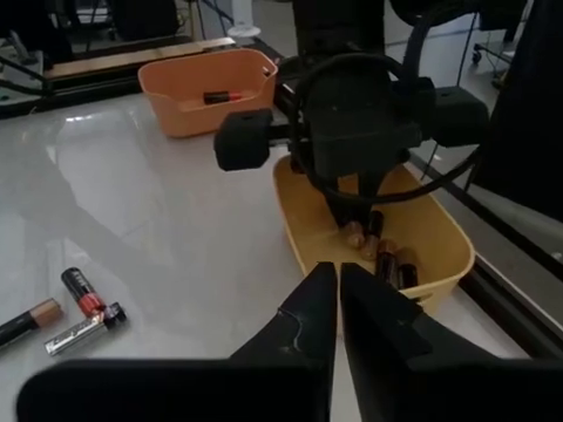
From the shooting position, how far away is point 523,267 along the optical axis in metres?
1.362

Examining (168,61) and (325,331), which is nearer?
(325,331)

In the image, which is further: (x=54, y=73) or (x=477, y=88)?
(x=477, y=88)

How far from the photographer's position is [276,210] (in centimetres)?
35.5

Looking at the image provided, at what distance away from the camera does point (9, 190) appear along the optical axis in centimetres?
39.1

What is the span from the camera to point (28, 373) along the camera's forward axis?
246 millimetres

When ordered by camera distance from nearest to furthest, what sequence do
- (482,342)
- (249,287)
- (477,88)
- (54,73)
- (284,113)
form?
(482,342), (249,287), (284,113), (54,73), (477,88)

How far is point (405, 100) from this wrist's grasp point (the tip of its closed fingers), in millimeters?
150

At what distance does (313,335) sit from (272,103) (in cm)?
43.5

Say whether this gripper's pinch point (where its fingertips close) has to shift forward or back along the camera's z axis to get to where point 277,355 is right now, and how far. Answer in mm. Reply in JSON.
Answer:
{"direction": "back", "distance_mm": 51}

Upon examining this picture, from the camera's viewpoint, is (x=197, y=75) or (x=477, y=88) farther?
(x=477, y=88)

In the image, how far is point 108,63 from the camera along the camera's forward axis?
1.954 feet

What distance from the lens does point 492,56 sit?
2.597m

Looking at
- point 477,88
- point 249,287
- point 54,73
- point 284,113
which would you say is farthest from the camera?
point 477,88

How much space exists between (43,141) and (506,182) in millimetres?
1507

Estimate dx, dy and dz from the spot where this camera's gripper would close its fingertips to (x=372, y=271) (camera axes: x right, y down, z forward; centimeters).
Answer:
(5.6, 2.8, 18.6)

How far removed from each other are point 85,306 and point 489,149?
1516mm

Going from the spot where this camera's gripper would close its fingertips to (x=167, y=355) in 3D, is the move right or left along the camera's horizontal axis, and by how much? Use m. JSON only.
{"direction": "left", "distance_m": 0.090}

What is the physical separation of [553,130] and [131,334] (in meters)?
1.441

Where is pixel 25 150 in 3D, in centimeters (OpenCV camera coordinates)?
(-29.4, -6.9, 44.7)

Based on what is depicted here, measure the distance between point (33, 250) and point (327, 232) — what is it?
0.817 feet

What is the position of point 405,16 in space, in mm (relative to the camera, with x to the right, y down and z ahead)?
(71, -111, 213)

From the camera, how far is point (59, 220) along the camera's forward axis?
1.161 feet

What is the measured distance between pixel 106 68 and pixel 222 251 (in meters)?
0.420

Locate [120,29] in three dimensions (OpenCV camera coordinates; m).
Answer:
(-1.235, -1.392, 2.964)

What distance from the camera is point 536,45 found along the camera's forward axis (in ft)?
3.748

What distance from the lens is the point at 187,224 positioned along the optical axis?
1.129ft
